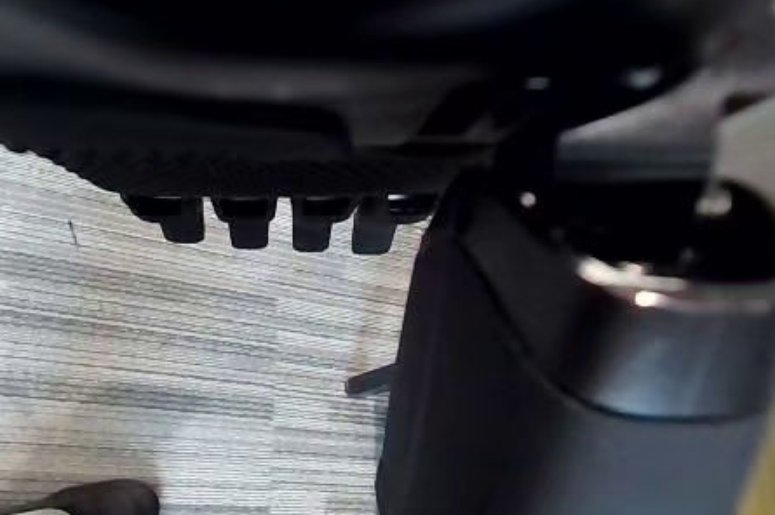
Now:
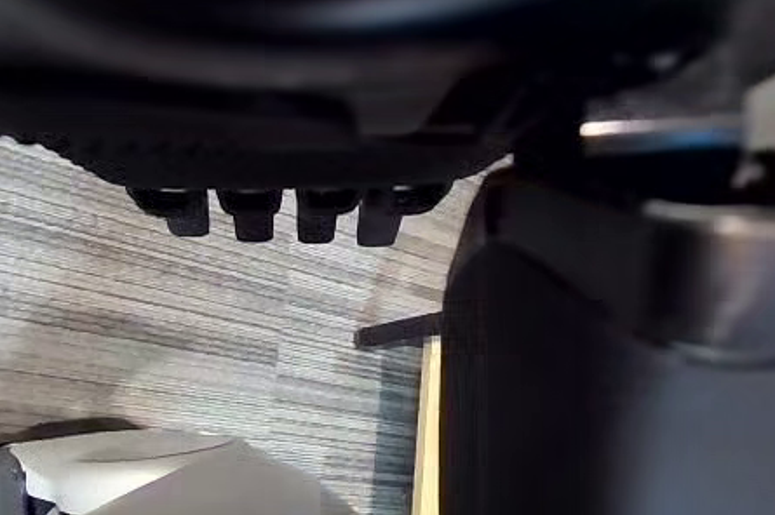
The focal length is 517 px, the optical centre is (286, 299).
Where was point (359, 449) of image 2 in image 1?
[359, 492]
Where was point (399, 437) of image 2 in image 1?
hidden
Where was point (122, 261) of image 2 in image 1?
[127, 338]
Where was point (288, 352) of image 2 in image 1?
[283, 405]
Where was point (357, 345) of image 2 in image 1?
[348, 393]
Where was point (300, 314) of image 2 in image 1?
[291, 369]
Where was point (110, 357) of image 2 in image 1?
[119, 424]
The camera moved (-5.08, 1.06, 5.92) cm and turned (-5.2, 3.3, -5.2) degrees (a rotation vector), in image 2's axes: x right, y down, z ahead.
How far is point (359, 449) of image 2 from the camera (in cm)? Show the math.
Match in image 1: (359, 492)
Lens distortion: small
Without the rotation = (359, 492) rotated by (5.2, -3.3, 5.2) degrees = (312, 444)
Parallax in x = 312 - 359 = -47 px
Pixels from centre = 312 - 286 = 26 px
Depth = (focal length × move right - pixels from centre × move ahead) / parallax = (517 × (-5.08) - 26 × 5.92) / (-47) = (-2626.36 - 153.92) / (-47) = -2780.28 / (-47) = 59.2 cm
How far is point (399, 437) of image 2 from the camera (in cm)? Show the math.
Match in image 1: hidden, so can't triangulate
Depth by eye ≈ 60.7 cm
